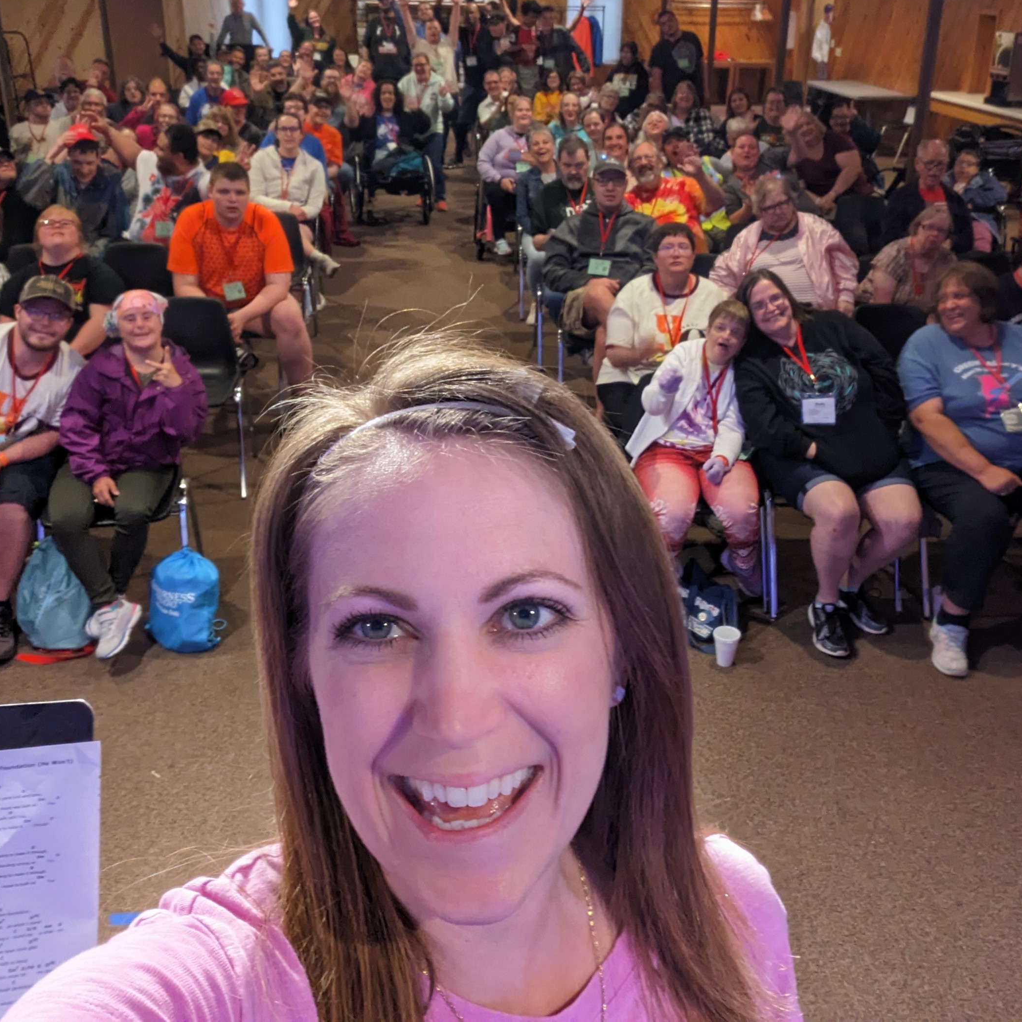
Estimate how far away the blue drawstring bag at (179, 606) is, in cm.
363.1
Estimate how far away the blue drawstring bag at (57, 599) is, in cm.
359.0
